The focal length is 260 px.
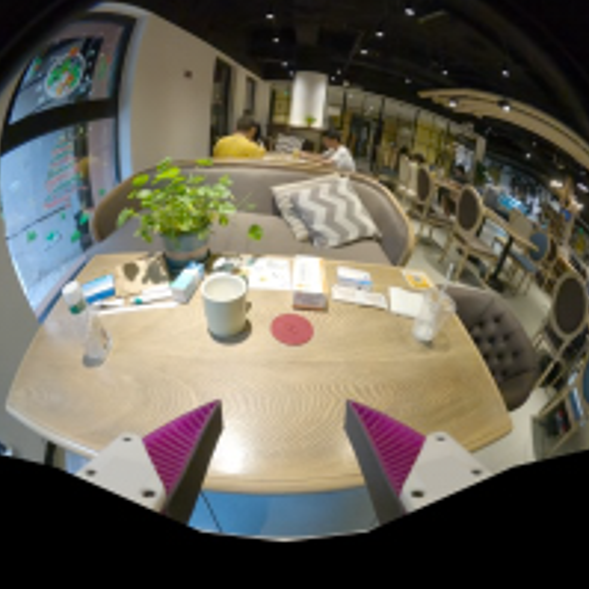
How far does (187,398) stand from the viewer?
0.377 metres

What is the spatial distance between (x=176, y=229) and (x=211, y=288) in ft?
0.680

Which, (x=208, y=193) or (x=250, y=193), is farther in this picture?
(x=250, y=193)

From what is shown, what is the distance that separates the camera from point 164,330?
487mm

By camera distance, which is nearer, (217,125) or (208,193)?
(208,193)

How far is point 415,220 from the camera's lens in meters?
3.504

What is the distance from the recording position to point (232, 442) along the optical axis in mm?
328

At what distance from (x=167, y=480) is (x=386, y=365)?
1.575 ft

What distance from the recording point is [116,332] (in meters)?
0.458

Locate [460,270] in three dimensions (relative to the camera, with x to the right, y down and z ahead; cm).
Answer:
(171.2, -26.4, 226.5)

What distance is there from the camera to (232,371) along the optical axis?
1.423ft

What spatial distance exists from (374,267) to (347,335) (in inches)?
13.22

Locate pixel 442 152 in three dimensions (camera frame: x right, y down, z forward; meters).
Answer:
(3.877, -3.743, 5.117)

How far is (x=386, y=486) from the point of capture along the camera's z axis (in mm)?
71

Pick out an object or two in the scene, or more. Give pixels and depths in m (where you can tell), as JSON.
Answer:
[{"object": "red coaster", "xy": [291, 330], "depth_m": 0.535}, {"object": "small bottle", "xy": [90, 332], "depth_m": 0.358}, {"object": "potted green plant", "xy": [179, 205], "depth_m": 0.553}, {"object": "grey chair", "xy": [504, 344]}, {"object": "round wooden table", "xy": [264, 392], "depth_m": 0.408}, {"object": "grey cup", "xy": [226, 306], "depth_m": 0.442}]

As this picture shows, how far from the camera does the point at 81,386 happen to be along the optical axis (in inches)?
13.26

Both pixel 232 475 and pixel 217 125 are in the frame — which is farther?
pixel 217 125

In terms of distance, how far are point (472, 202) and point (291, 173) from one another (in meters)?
1.748
